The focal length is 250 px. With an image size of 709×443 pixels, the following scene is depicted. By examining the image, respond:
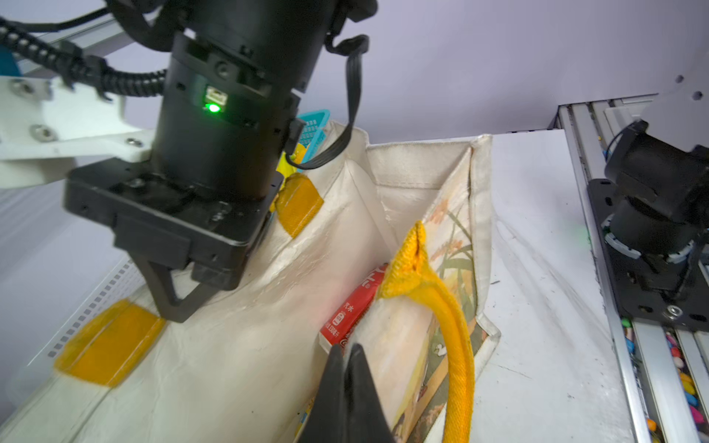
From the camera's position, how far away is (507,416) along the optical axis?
24.3cm

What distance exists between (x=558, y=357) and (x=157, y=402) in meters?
0.356

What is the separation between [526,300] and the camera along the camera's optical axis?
0.992ft

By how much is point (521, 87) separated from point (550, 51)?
64 millimetres

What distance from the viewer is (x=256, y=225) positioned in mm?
115

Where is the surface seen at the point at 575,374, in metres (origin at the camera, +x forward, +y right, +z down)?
(0.247, 0.226, 0.145)

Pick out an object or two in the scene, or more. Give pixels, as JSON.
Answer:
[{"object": "red soda can", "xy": [353, 303]}]

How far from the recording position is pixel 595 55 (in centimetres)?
43.8

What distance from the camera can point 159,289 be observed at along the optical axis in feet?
0.486

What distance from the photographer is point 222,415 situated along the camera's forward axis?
190 millimetres

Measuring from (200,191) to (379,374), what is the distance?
103 mm

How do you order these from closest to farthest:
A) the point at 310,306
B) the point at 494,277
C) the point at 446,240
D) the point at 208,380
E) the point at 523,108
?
the point at 446,240
the point at 208,380
the point at 310,306
the point at 494,277
the point at 523,108

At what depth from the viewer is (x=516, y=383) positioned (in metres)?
0.257

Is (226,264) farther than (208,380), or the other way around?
(208,380)

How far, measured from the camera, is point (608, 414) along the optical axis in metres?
0.224

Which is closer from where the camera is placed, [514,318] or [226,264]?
[226,264]

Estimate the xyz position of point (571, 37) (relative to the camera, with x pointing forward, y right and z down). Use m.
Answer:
(0.431, 0.388, -0.292)

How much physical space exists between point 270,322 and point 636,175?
353mm
